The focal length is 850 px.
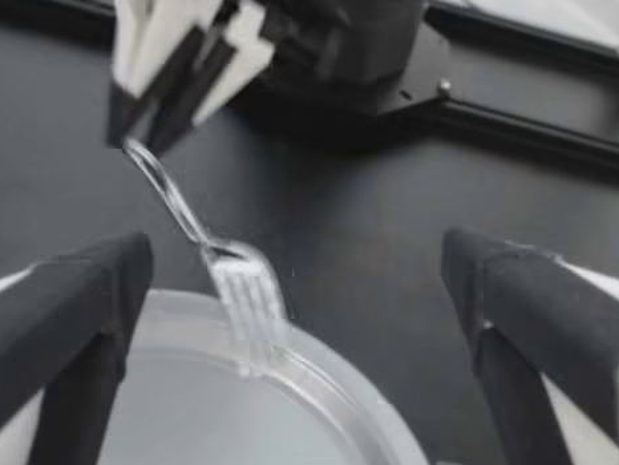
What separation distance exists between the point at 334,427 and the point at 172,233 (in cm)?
15.8

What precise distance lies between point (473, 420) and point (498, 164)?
24.4 centimetres

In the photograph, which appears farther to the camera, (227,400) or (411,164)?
(411,164)

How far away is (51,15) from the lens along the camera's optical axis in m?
0.642

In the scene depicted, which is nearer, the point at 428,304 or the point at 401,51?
the point at 428,304

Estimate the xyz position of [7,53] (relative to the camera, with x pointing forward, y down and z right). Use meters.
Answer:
(0.598, -0.127, -0.214)

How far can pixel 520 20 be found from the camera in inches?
31.69

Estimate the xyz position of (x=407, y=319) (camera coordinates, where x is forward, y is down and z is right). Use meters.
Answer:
(0.501, 0.051, 0.057)

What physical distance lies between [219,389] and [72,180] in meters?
0.175

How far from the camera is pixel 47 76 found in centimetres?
59.0

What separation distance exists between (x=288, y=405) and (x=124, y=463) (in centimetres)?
8.7

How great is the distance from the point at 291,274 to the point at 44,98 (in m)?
0.214

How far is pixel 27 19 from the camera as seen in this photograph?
2.085ft

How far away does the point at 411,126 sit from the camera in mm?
648

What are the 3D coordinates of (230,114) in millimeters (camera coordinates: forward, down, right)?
(606, -84, -57)

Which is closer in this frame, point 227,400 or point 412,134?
point 227,400

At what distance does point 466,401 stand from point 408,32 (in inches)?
11.48

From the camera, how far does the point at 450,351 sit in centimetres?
49.1

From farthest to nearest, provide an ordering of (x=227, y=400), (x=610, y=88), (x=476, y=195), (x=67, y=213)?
1. (x=610, y=88)
2. (x=476, y=195)
3. (x=67, y=213)
4. (x=227, y=400)

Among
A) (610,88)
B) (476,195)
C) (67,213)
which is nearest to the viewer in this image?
(67,213)

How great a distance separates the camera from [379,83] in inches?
25.04

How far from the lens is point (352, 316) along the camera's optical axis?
19.40 inches

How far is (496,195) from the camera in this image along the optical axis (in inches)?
23.98
